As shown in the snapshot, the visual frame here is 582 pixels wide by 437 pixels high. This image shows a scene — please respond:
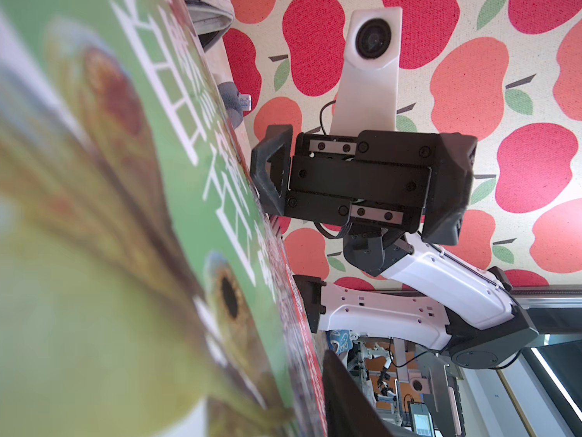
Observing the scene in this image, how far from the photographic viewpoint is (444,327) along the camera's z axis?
16.35 inches

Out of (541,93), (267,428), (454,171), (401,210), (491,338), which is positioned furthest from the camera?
(541,93)

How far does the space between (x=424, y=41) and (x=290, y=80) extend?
0.277m

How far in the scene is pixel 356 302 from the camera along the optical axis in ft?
1.414

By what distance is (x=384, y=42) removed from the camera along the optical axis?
0.523 feet

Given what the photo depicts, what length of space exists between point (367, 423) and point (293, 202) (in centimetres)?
14.3

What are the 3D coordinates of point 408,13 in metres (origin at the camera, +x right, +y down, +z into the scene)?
(0.227, -0.377, 0.521)

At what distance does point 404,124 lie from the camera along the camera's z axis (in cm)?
60.2

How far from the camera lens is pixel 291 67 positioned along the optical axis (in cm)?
59.4

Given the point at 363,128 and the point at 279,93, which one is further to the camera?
the point at 279,93

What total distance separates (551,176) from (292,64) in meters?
0.598

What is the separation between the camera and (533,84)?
535 mm

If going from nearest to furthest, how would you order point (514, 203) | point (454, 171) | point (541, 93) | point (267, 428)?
point (267, 428) → point (454, 171) → point (541, 93) → point (514, 203)

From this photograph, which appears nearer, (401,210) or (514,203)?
(401,210)

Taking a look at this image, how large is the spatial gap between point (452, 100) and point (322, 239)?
0.429 metres

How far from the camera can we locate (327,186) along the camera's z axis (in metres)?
0.190

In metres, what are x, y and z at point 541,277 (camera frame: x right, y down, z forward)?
(0.608, 0.134, 0.696)

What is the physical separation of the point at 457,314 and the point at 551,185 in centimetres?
40.9

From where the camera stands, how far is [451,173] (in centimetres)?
14.8

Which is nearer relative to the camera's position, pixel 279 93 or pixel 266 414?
pixel 266 414

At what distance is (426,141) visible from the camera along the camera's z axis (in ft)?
0.556

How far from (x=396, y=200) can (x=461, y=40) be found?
0.531m

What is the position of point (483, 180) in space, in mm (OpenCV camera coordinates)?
(429, -80, 623)
